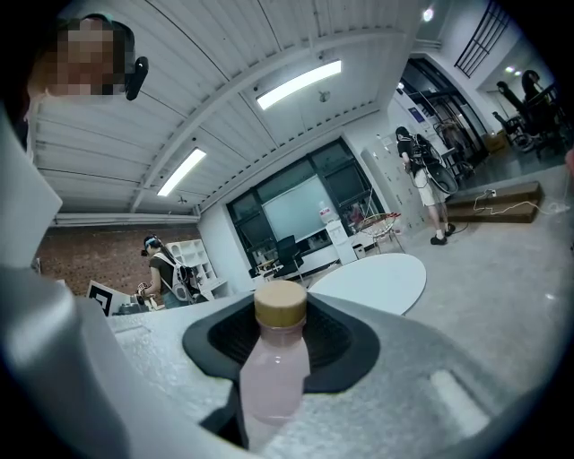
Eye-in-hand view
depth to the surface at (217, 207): 11.5 ft
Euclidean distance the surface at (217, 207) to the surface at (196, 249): 4.2 ft
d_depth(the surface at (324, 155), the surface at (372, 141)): 3.1 ft
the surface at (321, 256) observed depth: 9.2 ft
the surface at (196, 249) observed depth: 10.4 ft
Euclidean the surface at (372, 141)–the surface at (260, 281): 13.0 ft
